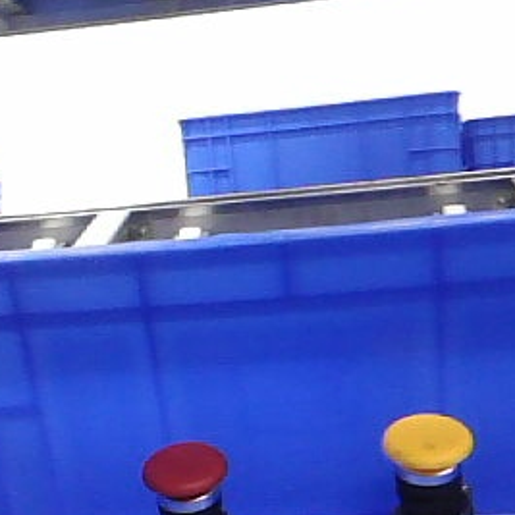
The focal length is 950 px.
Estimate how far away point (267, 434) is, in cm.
48.2
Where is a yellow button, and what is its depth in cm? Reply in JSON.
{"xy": [425, 442], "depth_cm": 41.7}
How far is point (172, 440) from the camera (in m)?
0.49
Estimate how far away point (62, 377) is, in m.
0.48
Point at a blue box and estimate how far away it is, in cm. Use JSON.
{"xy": [392, 137], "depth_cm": 146.3}
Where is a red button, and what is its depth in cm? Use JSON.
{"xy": [186, 469], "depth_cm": 42.3}
